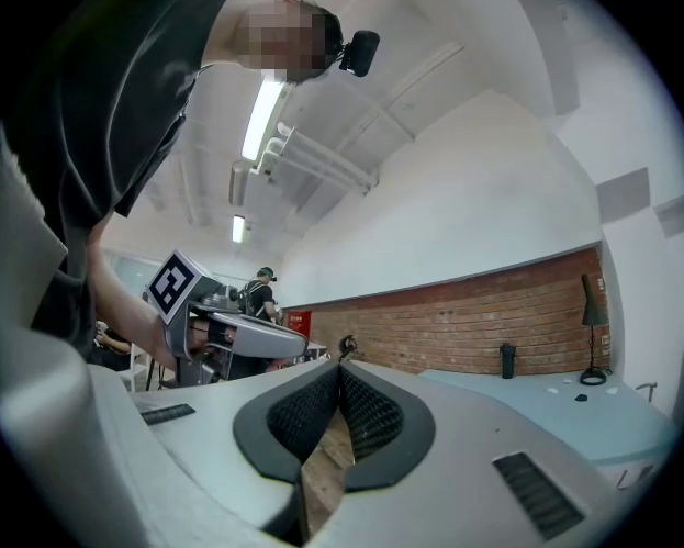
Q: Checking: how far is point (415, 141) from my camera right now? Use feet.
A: 5.2
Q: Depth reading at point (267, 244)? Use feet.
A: 13.6
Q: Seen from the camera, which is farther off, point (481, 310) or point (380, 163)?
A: point (380, 163)
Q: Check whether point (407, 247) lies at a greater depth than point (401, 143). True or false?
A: False
